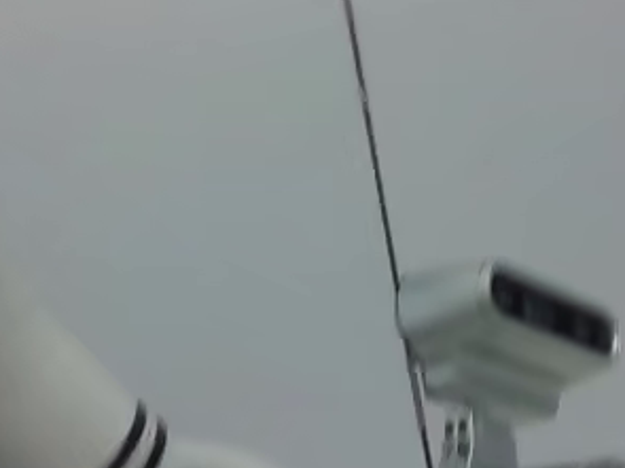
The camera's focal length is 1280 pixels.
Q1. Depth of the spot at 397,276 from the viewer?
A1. approximately 80.5 cm

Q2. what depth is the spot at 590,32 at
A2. approximately 81.5 cm

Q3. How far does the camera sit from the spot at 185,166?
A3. approximately 80.0 cm

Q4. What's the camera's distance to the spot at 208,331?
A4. approximately 79.7 cm

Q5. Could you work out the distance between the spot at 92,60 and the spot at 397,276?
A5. approximately 23.3 cm

